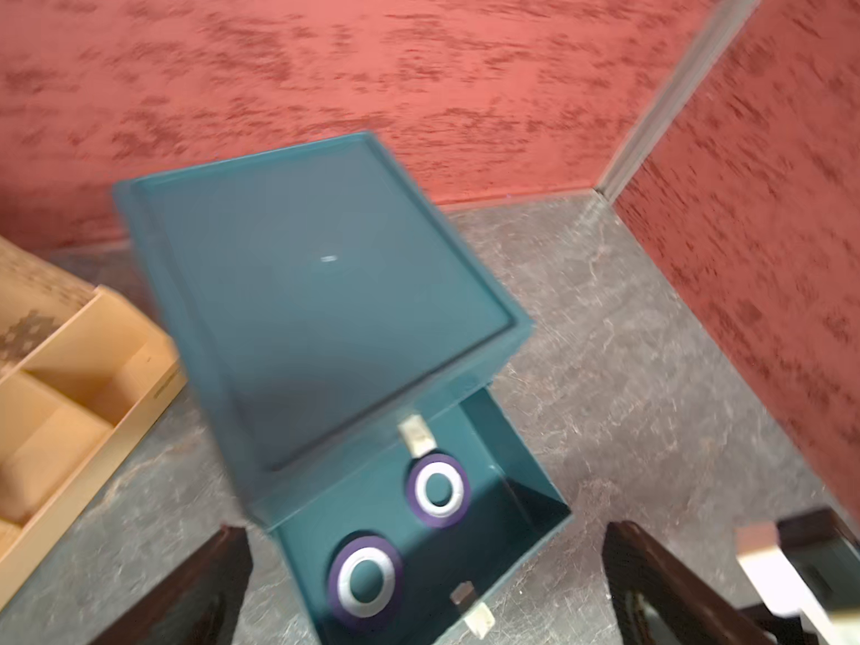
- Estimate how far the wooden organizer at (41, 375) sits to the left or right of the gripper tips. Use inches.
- left by 12.2 inches
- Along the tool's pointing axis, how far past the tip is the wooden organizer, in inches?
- 7.5 inches
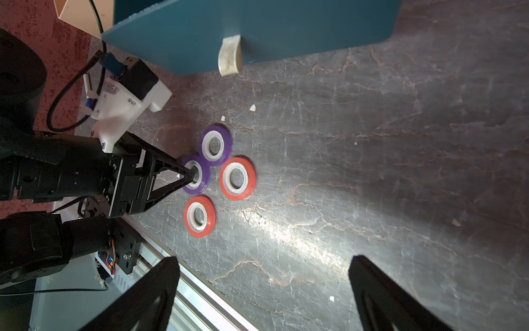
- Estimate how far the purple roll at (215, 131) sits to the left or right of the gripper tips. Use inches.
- left by 2.5 inches
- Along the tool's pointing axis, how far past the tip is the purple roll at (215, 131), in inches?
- 7.2 inches
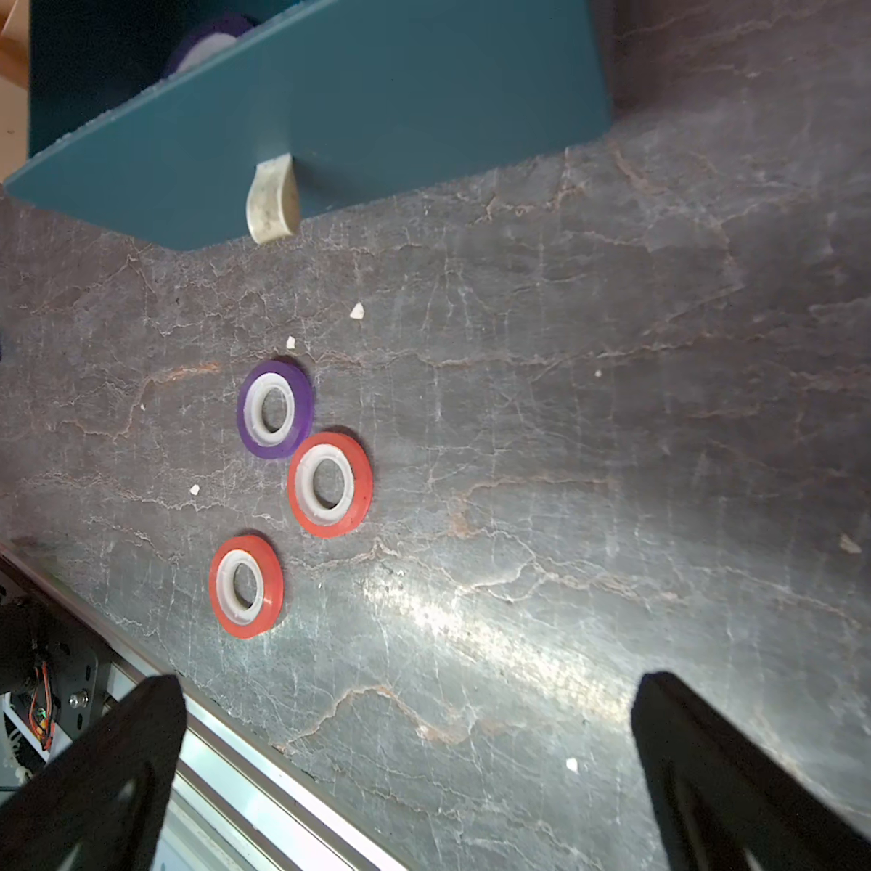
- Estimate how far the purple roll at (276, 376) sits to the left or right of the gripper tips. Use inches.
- left by 2.9 inches
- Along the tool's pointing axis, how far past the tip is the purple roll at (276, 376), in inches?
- 7.9 inches
